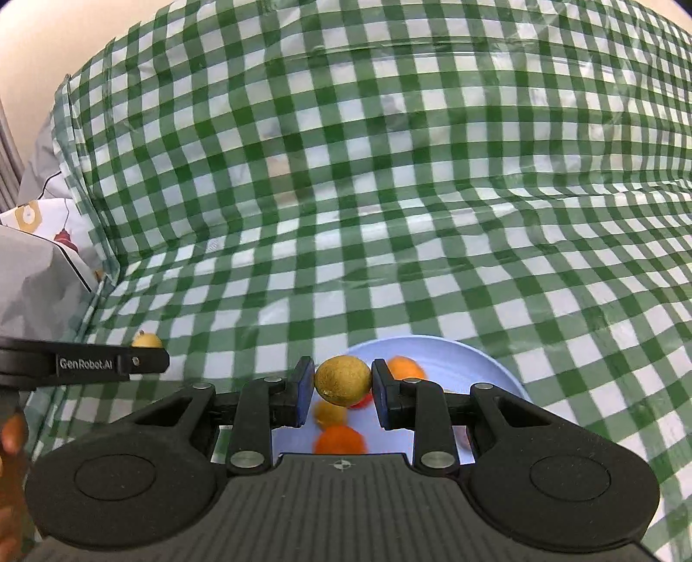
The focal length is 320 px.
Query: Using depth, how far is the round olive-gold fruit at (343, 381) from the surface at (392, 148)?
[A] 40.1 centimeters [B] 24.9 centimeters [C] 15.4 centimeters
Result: A
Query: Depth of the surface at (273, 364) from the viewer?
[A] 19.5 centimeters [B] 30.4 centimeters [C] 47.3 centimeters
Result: B
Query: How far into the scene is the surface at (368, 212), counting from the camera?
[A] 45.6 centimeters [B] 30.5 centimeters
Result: A
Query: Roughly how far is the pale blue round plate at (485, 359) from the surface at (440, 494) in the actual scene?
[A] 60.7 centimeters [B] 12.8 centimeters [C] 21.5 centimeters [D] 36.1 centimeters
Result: C
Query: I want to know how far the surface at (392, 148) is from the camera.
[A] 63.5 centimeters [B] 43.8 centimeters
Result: B
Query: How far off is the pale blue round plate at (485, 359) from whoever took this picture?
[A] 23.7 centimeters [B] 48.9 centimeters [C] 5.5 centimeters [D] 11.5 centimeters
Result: A
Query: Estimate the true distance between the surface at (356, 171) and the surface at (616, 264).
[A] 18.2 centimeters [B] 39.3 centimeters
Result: B
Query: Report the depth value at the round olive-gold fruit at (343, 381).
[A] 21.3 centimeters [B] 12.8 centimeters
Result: B
